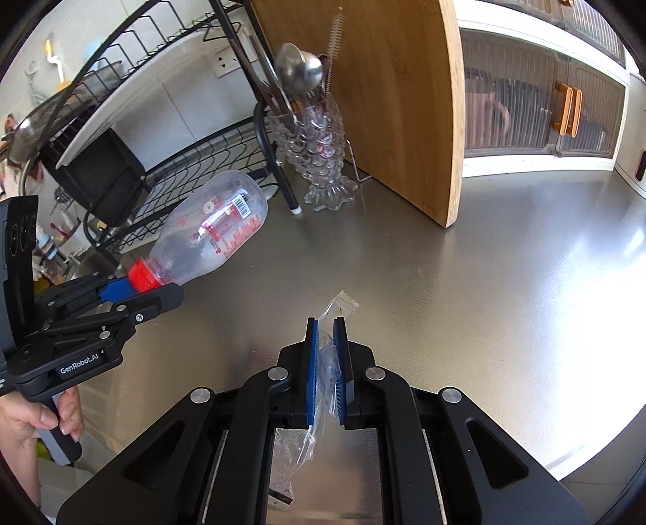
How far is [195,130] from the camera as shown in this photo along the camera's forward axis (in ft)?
1.407

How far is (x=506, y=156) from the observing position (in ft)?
0.765

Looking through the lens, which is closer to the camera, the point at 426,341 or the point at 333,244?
the point at 426,341

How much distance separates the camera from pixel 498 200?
0.232 metres

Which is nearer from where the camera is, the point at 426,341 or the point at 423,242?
the point at 426,341

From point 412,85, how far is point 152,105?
0.529 meters

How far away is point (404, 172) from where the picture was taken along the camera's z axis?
0.773 ft

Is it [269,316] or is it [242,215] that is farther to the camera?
[269,316]

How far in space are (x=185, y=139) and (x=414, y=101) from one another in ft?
1.629

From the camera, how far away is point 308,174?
0.263 metres

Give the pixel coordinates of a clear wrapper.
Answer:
(323, 372)

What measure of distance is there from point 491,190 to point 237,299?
1.065 ft

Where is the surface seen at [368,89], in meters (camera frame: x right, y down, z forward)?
(0.044, -0.168, 0.192)

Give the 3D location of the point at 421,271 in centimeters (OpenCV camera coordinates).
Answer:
(8.9, 0.6, 21.2)

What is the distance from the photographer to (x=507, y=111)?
0.617 ft

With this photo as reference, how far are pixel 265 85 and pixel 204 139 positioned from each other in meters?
0.299

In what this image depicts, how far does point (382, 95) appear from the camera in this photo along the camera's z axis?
0.182m

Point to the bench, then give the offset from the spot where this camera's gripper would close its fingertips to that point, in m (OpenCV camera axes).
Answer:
(464, 283), offset (0.123, -0.021, 0.063)

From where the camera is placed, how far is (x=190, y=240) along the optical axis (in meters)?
0.151
